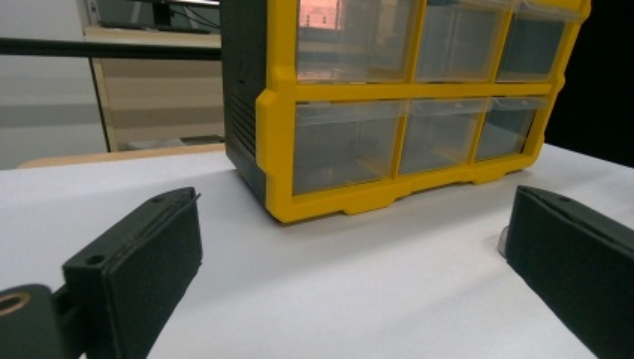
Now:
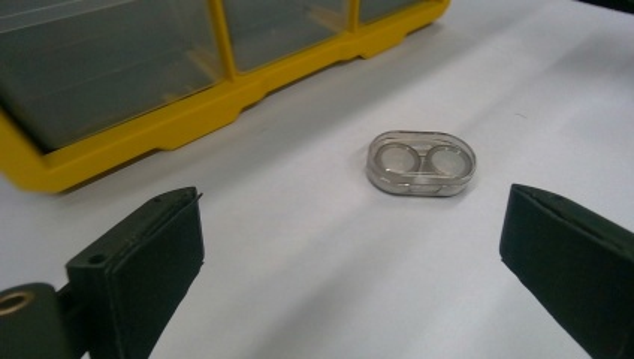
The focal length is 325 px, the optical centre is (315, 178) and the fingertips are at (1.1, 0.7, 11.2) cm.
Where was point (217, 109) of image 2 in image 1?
[382, 194]
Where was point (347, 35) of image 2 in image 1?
[465, 165]
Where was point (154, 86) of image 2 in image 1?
[339, 173]
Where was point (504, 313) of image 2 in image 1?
out of view
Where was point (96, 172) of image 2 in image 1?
[310, 215]
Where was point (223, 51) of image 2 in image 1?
[395, 159]
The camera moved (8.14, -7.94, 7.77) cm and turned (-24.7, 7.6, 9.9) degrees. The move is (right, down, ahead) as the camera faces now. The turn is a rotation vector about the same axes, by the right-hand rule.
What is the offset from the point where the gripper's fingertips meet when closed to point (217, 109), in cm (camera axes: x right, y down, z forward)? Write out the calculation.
Same point in image 1: (382, 194)
Lens distortion: small
Corrected for the turn = (382, 194) rotated by (24.7, -7.6, -9.9) degrees = (330, 40)
Shift in x = 330 - 217 = 113 px
Pixels from centre = 330 - 315 = 15 px
Depth = (focal length * move right - pixels from centre * move ahead) / shift = (325 * 8.14 - 15 * 7.77) / 113 = (2645.5 - 116.55) / 113 = 2528.95 / 113 = 22.4 cm
Right of the camera = (x - centre x) * depth / focal length = (217 - 315) * 22.4 / 325 = -6.8 cm
Down from the camera = (y - centre y) * depth / focal length = (109 - 178) * 22.4 / 325 = -4.8 cm
Offset = (right, down, depth) - fingertips = (-6.8, -4.8, 22.4) - (1.1, 0.7, 11.2) = (-7.9, -5.5, 11.2) cm
Between the fingers? no
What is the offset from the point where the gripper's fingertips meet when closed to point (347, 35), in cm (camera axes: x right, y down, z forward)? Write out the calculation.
Same point in image 1: (465, 165)
Lens distortion: small
Corrected for the turn = (465, 165) rotated by (24.7, -7.6, -9.9) degrees = (414, -8)
Shift in x = 414 - 347 = 67 px
Pixels from centre = 414 - 315 = 99 px
Depth = (focal length * move right - pixels from centre * move ahead) / shift = (325 * 8.14 - 99 * 7.77) / 67 = (2645.5 - 769.23) / 67 = 1876.27 / 67 = 28.0 cm
Right of the camera = (x - centre x) * depth / focal length = (347 - 315) * 28.0 / 325 = 2.8 cm
Down from the camera = (y - centre y) * depth / focal length = (35 - 178) * 28.0 / 325 = -12.3 cm
Offset = (right, down, depth) - fingertips = (2.8, -12.3, 28.0) - (1.1, 0.7, 11.2) = (1.7, -13.0, 16.8) cm
Between the fingers? no
